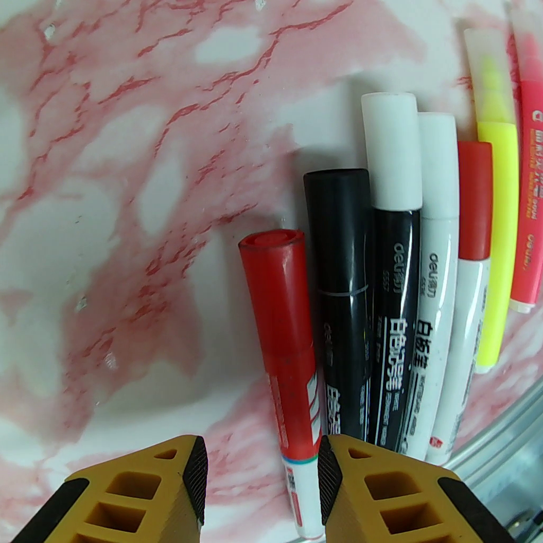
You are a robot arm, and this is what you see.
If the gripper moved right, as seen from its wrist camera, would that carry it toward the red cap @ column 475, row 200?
yes
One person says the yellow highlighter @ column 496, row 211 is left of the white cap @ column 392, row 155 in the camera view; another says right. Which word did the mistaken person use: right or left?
left
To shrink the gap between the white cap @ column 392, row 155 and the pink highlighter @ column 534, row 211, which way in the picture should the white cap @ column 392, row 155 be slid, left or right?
right
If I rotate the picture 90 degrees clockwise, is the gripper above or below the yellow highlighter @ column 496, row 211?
above
